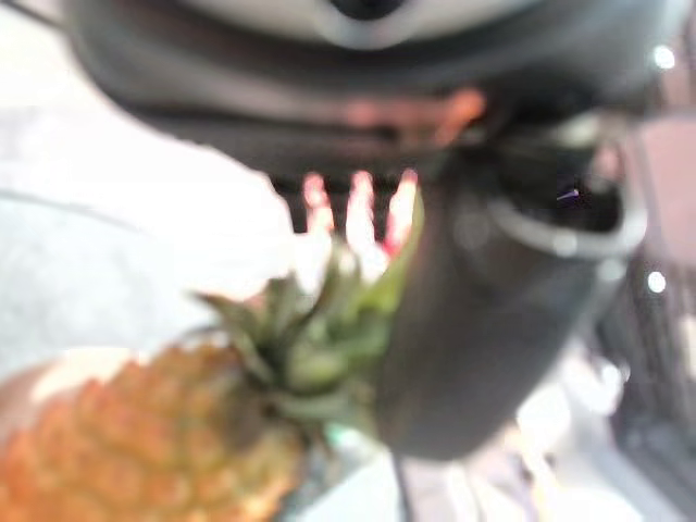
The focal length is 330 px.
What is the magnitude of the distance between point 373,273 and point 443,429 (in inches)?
2.11

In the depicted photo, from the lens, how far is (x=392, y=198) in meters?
0.104

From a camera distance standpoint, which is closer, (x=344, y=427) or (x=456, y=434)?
(x=456, y=434)

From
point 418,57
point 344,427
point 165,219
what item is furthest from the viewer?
point 165,219

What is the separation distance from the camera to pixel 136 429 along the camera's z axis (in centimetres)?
12.6

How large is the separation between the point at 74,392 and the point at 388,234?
5.66 inches

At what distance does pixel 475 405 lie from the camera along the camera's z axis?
3.24 inches

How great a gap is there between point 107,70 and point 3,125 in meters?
0.804

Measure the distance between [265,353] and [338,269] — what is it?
0.050 meters

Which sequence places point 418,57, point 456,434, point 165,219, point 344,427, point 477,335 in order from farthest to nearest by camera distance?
point 165,219 → point 344,427 → point 456,434 → point 477,335 → point 418,57

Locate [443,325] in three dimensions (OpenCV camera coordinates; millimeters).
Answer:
(17, 11, 70)

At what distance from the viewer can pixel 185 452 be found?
12.5cm

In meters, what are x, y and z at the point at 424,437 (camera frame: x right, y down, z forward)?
(0.018, 0.049, 0.098)

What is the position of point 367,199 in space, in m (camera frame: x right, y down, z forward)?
(0.001, -0.024, 0.107)

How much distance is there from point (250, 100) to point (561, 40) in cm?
4.5

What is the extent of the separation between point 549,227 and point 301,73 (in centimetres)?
4.6

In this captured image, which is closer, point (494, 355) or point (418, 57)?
point (418, 57)

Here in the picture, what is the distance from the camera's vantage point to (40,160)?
2.005 ft

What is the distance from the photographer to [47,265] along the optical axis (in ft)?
2.081

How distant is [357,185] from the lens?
0.335ft

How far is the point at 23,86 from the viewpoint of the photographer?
59.8 centimetres

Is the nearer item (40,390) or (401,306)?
(401,306)

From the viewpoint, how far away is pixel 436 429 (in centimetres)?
9.4
